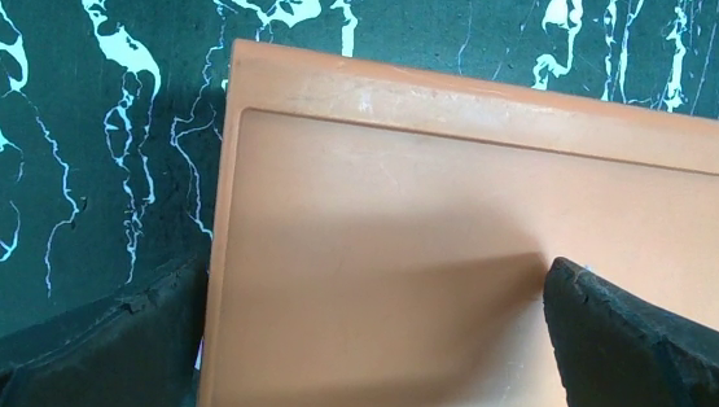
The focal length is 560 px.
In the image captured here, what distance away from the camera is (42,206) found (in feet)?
0.845

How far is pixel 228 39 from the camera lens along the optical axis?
26.3 cm

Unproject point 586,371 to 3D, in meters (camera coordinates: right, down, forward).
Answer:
(0.049, 0.036, 0.118)

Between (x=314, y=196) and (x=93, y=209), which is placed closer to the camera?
(x=314, y=196)

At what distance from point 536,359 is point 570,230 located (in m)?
0.037

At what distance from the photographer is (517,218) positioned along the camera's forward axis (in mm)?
143

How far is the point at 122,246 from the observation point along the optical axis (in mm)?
266

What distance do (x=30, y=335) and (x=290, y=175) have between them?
6.0 cm

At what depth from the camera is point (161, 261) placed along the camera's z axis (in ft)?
0.886

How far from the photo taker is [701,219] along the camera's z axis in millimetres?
152

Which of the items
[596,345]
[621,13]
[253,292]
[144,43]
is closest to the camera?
[596,345]

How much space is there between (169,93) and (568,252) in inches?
7.63

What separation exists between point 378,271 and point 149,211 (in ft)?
0.539

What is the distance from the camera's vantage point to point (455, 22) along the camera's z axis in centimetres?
28.2

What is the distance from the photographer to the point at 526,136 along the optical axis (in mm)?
136

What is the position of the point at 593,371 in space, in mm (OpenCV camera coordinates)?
(49, 35, 114)

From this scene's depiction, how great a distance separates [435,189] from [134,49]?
0.596 ft

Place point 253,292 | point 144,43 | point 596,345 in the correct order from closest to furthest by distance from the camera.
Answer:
point 596,345 → point 253,292 → point 144,43

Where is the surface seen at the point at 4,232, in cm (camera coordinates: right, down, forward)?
(-15.9, 1.3, 25.6)

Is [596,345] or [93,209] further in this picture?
[93,209]

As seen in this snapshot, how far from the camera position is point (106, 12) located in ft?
0.827

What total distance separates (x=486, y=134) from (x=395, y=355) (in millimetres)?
60

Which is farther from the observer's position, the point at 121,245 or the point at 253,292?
the point at 121,245
